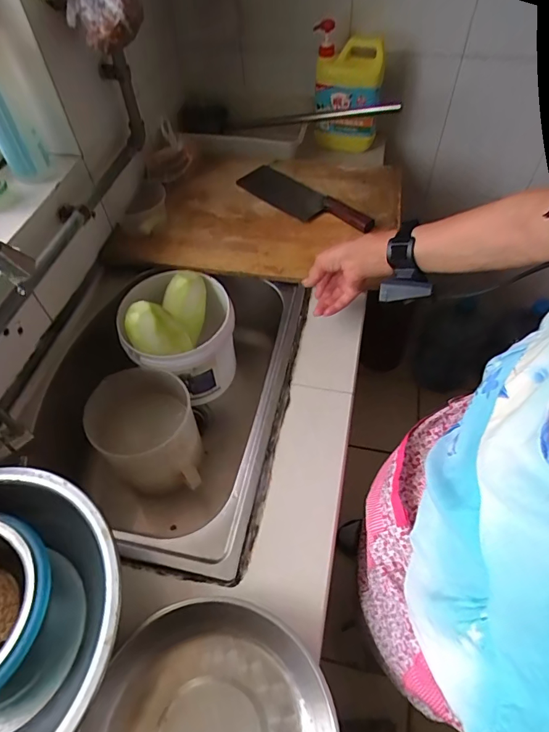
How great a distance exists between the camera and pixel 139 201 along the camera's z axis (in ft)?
3.044

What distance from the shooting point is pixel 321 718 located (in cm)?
42.4

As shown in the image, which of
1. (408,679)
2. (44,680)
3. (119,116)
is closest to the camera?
(408,679)

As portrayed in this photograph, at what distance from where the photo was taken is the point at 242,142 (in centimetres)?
97.2

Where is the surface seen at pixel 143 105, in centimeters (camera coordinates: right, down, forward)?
(-27.3, -54.2, 91.4)

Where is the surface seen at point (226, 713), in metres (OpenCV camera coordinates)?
(-0.049, 0.358, 0.452)

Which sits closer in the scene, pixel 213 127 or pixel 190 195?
pixel 190 195

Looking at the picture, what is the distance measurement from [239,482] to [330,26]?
2.999ft

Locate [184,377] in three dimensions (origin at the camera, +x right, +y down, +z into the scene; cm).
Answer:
(-16.0, 2.0, 78.2)

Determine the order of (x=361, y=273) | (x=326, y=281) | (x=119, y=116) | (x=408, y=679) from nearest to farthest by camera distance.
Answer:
(x=408, y=679)
(x=361, y=273)
(x=326, y=281)
(x=119, y=116)

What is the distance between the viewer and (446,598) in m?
0.285

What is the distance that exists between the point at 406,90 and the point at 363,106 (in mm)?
112

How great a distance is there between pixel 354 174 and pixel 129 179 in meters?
0.464

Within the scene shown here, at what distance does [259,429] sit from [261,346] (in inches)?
13.40

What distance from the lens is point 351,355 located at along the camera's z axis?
71.4 cm

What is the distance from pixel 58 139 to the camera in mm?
712

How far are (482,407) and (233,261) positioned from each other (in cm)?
57.5

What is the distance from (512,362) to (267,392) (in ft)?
1.335

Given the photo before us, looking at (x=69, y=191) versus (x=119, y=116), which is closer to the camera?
(x=69, y=191)

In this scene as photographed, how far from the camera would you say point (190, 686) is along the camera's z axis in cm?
46.3

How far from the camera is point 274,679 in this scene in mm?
459

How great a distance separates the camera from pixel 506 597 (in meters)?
0.230
